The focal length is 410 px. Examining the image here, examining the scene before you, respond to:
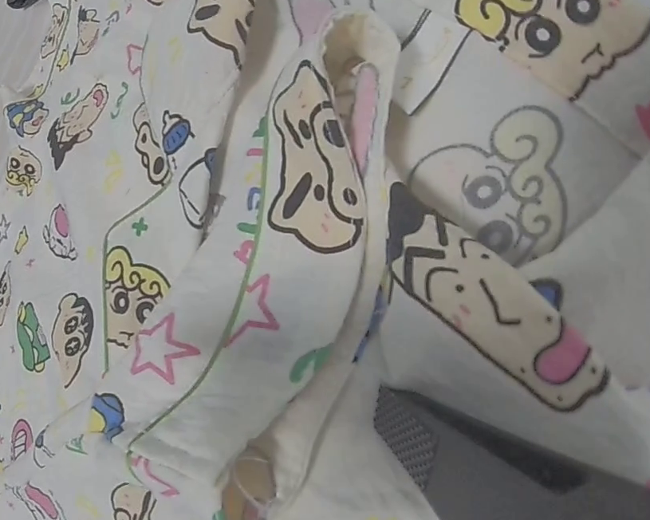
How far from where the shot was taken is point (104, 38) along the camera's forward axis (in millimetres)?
192

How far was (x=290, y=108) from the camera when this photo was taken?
11.8 cm

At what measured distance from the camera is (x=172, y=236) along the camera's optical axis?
15.8cm

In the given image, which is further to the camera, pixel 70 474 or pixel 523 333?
pixel 70 474

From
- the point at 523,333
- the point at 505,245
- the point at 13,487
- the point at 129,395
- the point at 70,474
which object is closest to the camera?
the point at 523,333

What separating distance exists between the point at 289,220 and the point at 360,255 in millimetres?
23

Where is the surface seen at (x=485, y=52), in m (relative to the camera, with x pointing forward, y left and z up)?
(0.104, -0.045, 0.052)

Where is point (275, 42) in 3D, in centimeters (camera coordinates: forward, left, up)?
(13.9, 1.4, 7.9)

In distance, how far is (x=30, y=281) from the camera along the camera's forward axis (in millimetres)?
228

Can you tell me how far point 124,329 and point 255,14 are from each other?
13.9cm

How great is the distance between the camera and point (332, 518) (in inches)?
4.13

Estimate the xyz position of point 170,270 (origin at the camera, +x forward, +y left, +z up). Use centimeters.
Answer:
(15.7, 6.0, -0.5)

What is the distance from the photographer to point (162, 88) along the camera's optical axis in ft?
0.506

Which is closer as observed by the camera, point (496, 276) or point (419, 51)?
point (496, 276)

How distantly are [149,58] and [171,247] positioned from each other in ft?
0.290

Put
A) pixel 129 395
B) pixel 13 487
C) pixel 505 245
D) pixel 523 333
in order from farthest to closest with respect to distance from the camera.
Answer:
pixel 13 487 > pixel 129 395 > pixel 505 245 > pixel 523 333

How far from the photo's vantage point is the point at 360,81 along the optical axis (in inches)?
4.44

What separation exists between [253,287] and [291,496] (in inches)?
2.39

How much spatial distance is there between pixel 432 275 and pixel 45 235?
9.70 inches

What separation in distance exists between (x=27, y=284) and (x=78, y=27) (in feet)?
0.618

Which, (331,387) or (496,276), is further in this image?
(331,387)

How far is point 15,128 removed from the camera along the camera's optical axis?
246 millimetres

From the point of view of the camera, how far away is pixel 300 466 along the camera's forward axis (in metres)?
0.111
